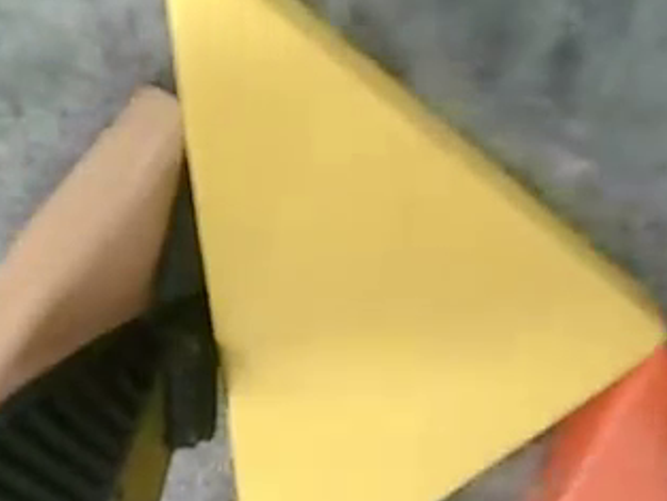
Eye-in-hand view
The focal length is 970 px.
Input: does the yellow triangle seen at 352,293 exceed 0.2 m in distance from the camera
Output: No.
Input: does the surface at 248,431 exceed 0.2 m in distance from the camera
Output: No.
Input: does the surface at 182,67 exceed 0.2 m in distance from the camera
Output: No.
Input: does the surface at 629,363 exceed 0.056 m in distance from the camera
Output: Yes.
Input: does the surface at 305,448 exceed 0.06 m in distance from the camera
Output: Yes.
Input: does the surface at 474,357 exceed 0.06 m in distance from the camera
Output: Yes.
